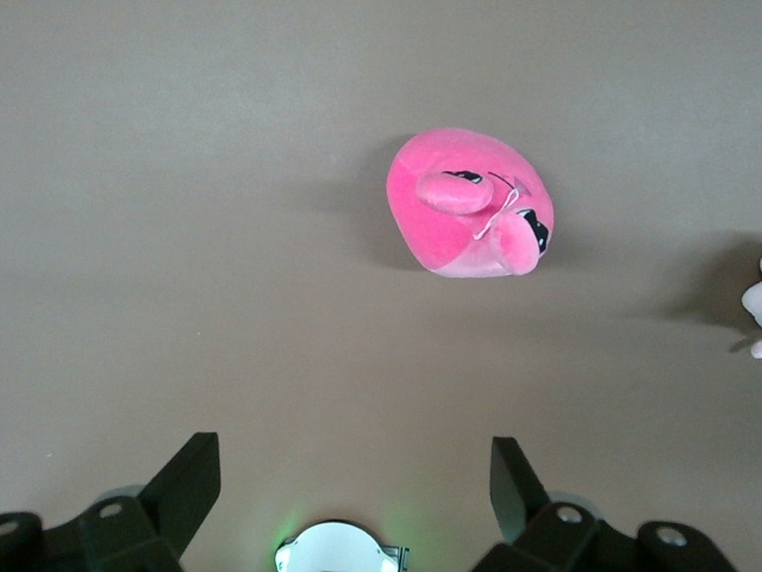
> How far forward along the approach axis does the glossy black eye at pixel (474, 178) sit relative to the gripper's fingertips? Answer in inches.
8.6 inches
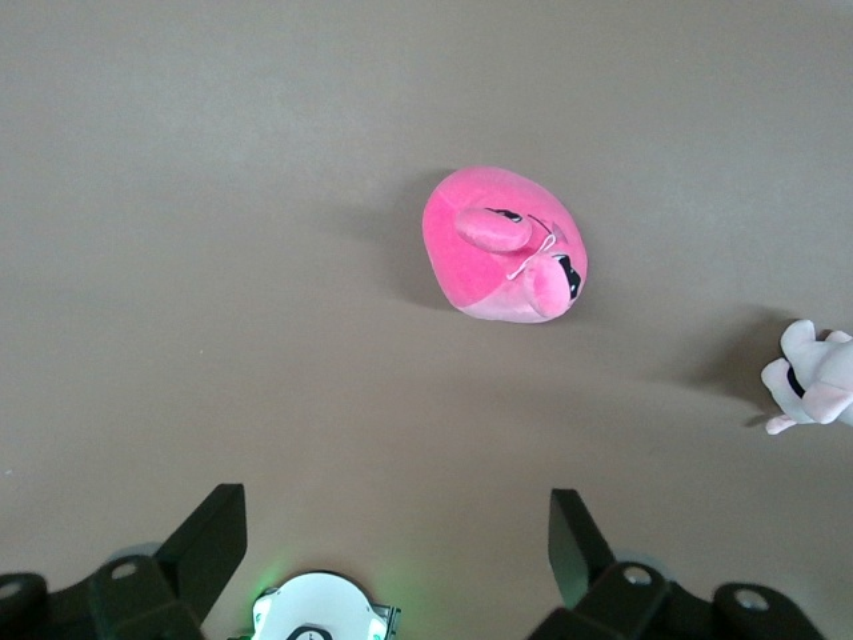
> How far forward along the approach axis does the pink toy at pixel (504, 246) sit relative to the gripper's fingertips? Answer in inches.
10.0 inches
